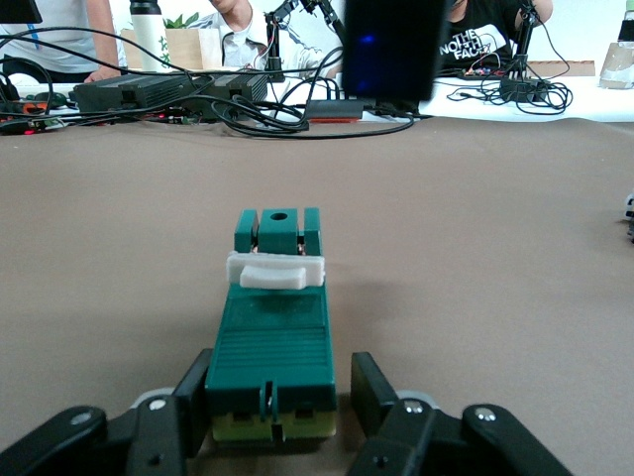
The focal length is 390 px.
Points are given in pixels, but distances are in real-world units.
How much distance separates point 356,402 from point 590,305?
0.144m

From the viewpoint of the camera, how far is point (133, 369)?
0.169m

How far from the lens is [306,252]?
0.178 m

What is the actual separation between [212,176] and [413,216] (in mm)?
210

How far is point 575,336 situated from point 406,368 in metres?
0.086

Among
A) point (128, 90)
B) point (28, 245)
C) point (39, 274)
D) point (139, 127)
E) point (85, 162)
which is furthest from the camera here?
point (128, 90)

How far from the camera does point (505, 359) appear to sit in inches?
6.71

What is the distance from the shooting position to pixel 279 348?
0.137 m

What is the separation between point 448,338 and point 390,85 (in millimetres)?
118

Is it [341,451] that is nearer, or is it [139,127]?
[341,451]

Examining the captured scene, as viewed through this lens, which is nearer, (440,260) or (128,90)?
(440,260)

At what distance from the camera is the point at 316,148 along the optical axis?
18.76 inches

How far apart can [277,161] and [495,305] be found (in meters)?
0.297

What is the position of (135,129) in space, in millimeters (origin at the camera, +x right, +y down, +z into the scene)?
(-281, -171, 580)

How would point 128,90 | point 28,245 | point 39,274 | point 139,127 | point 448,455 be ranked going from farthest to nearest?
point 128,90, point 139,127, point 28,245, point 39,274, point 448,455

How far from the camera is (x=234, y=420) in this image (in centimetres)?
12.9

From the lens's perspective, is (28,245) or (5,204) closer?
(28,245)

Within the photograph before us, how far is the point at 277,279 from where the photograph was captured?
0.144 m

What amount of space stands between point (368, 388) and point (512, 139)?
1.559 feet

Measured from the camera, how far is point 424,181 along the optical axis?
1.214 feet

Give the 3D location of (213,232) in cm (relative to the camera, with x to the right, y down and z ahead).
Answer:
(-7.9, -0.7, 28.4)

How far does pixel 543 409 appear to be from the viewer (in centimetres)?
14.8

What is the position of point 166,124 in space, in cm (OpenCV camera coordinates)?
(-24.2, -18.6, 60.5)
